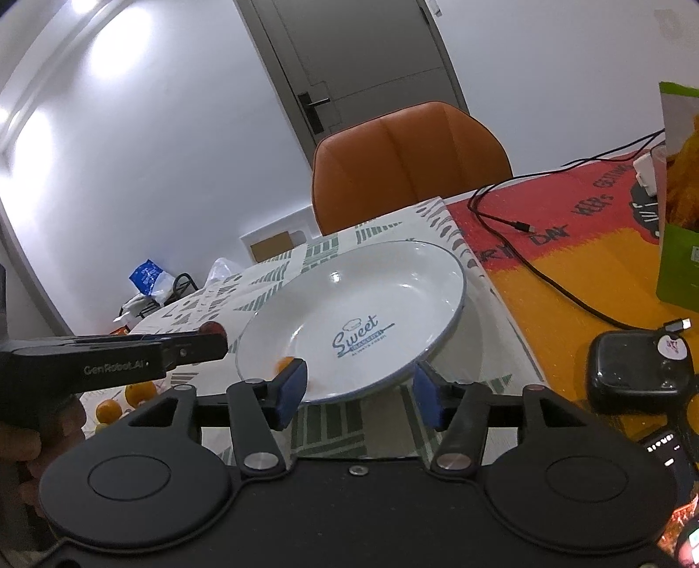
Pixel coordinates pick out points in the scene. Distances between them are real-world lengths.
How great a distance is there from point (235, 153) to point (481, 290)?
167.6 cm

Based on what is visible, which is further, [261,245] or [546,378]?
[261,245]

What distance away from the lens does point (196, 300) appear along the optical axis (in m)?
0.562

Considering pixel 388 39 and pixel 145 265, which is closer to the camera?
pixel 388 39

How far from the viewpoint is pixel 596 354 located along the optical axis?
5.78 inches

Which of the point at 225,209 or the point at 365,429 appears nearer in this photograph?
the point at 365,429

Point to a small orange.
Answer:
[286,363]

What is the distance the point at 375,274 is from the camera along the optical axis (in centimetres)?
33.2

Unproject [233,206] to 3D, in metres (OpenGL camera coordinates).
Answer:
(-0.649, 0.433, -1.726)

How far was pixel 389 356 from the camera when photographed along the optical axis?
9.59 inches

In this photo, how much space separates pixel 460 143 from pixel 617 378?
692 mm

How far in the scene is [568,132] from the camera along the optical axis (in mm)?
724

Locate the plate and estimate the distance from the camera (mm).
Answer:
(393, 280), 317 mm

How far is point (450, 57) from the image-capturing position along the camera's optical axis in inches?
51.62

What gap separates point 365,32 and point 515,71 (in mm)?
842

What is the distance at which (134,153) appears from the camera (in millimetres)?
1549

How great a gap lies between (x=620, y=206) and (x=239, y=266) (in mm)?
1807

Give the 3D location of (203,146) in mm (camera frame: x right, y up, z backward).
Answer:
(-804, 752, -1563)

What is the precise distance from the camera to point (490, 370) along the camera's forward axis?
19.5 centimetres
